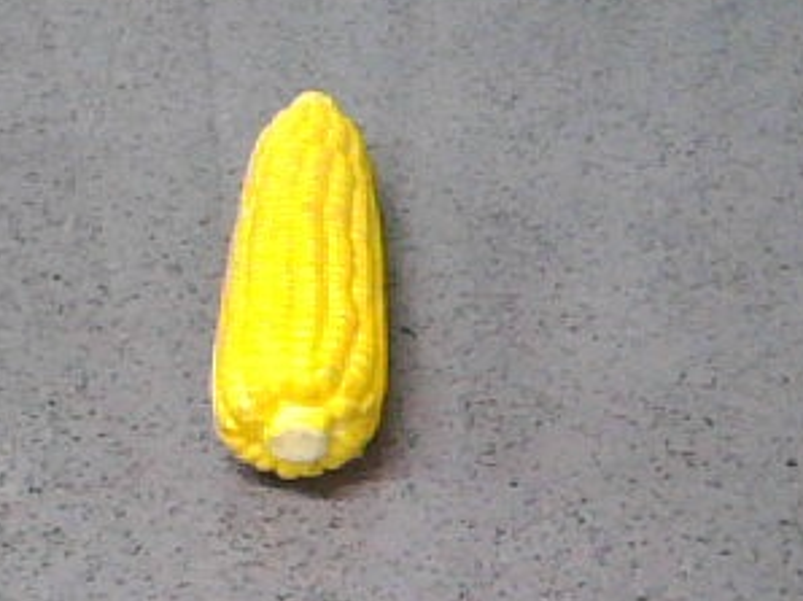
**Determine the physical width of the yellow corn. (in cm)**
4.8

